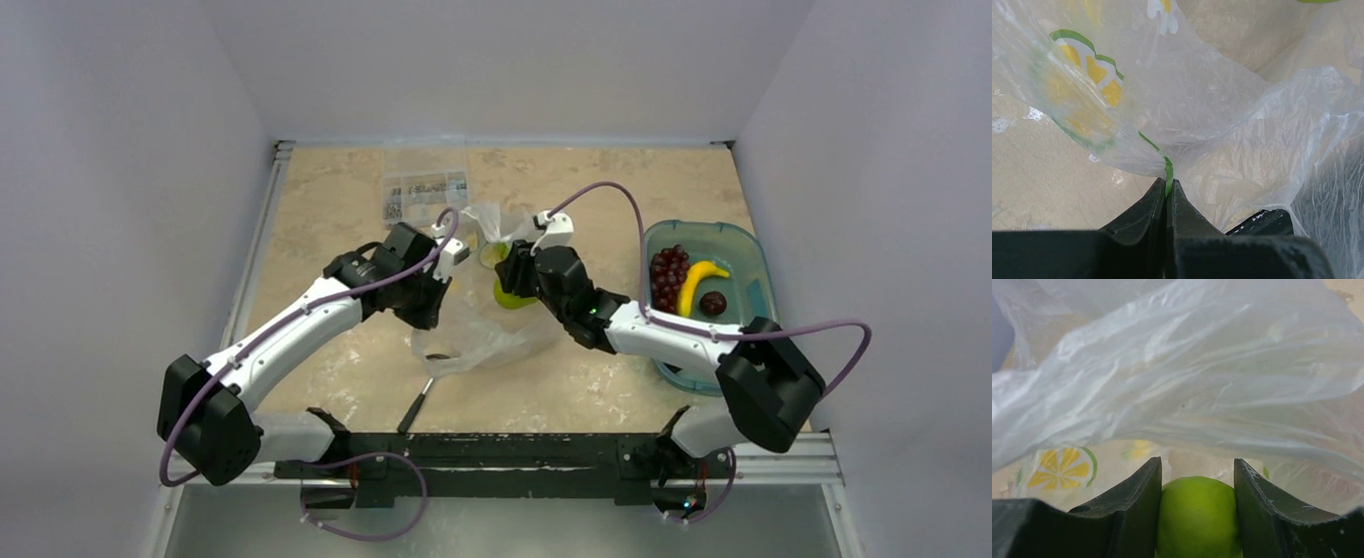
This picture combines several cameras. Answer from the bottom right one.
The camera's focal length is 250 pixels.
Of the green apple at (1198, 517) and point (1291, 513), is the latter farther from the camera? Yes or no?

no

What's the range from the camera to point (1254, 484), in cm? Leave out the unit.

9.6

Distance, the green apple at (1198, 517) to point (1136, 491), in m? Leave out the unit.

0.035

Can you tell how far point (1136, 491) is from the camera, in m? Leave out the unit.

0.092

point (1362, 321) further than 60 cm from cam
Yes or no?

no

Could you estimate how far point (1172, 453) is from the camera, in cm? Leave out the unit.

30.0

